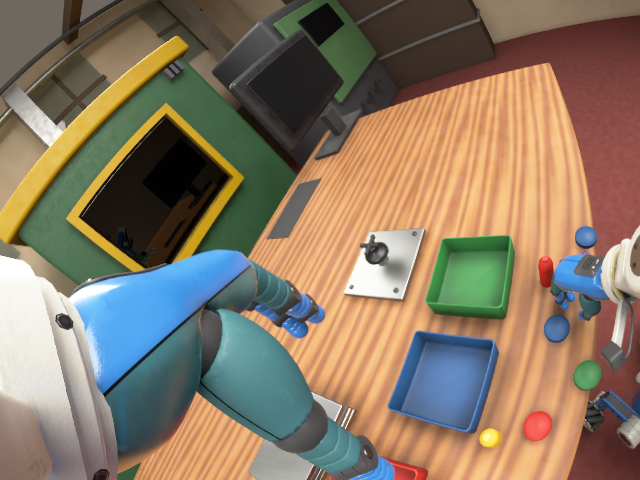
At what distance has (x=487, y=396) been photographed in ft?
1.183

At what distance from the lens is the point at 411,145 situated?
0.908m

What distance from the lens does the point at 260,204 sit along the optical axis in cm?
208.1

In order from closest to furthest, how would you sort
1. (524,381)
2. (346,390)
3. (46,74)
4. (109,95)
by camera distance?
(524,381)
(346,390)
(109,95)
(46,74)

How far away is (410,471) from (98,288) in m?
0.494

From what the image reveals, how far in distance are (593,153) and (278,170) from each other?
212.5 centimetres

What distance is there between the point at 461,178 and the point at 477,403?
1.739 ft

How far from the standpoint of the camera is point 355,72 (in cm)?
258.3

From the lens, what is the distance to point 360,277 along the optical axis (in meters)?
0.684

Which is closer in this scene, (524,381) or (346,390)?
(524,381)

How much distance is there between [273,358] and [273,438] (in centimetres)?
2.9

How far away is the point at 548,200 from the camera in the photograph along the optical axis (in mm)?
479

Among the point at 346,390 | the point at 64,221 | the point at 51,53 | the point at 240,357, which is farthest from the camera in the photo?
the point at 51,53

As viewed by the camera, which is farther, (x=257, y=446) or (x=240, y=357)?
(x=257, y=446)

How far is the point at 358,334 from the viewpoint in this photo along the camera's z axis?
0.603 meters

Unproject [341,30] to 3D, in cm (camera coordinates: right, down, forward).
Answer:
(21.3, -207.8, 248.9)

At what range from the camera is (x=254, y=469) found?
464 mm

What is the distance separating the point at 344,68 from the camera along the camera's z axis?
8.114ft

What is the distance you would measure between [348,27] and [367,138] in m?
2.301

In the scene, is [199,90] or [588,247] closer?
[588,247]

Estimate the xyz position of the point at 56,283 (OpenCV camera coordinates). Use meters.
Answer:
(-2.465, 0.407, 2.043)

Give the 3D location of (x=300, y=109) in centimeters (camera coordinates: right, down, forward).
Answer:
(-7.8, -52.3, 113.1)

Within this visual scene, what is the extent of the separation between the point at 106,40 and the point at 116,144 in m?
2.265
